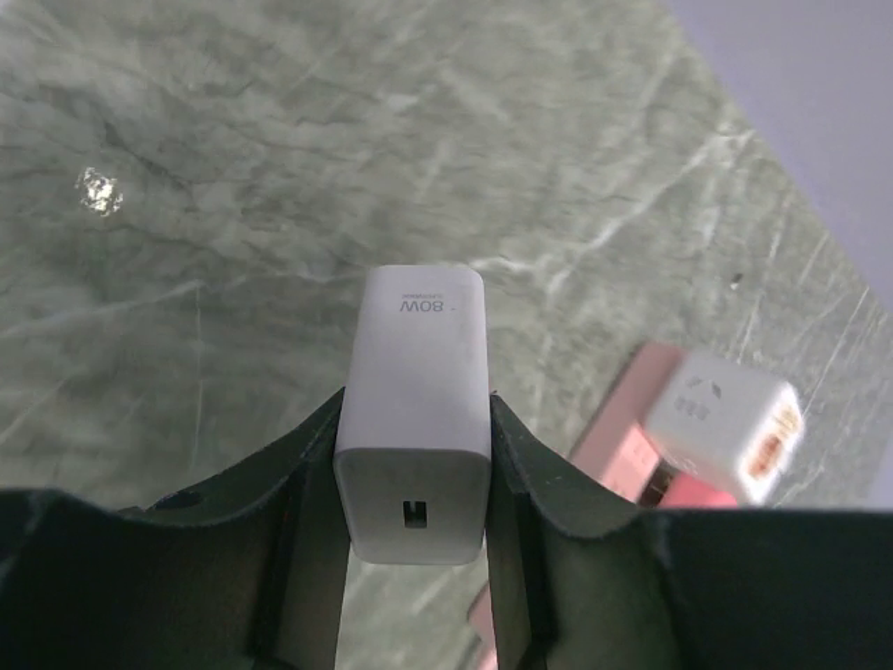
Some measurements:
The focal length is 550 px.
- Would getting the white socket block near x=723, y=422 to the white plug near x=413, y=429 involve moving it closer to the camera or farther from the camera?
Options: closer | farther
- closer
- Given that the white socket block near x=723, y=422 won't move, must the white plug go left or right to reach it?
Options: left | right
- right
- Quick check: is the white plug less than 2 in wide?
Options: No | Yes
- Yes
